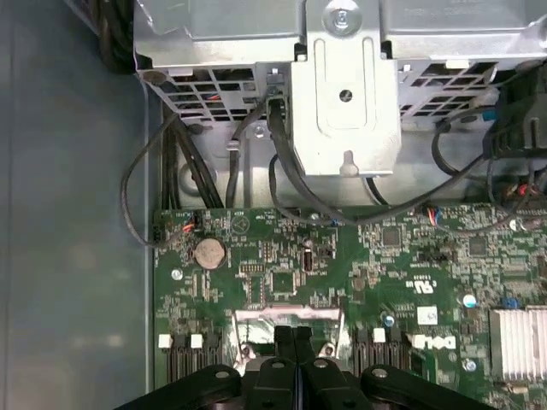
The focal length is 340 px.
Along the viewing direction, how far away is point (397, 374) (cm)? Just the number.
11
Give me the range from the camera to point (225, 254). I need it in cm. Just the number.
23
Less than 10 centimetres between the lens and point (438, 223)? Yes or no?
no
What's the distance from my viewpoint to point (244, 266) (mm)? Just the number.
230
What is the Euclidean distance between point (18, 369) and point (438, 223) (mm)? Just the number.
234
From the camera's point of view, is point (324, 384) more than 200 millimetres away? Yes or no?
no
